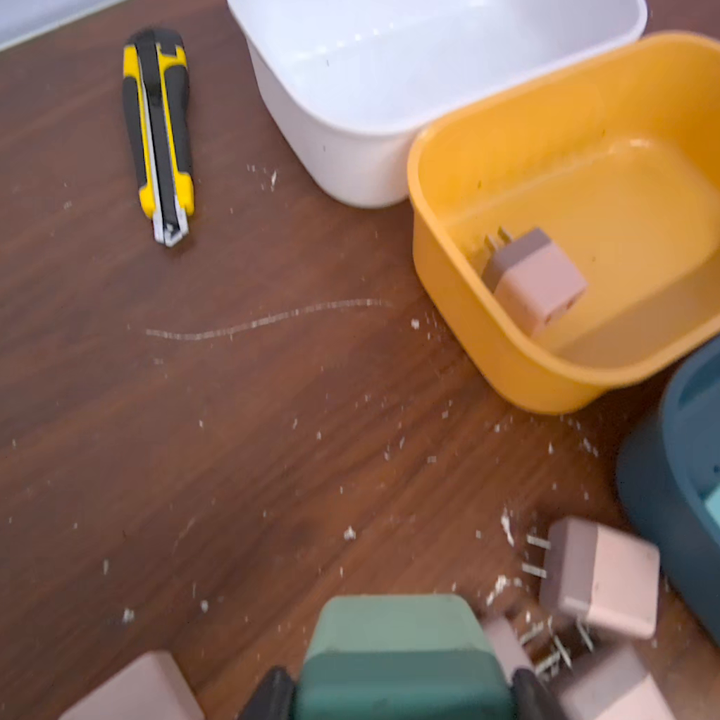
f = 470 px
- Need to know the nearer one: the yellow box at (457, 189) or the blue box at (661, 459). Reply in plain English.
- The blue box is closest.
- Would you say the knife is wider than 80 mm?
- No
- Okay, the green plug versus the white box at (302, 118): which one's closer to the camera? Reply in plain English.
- The green plug, by the look of it.
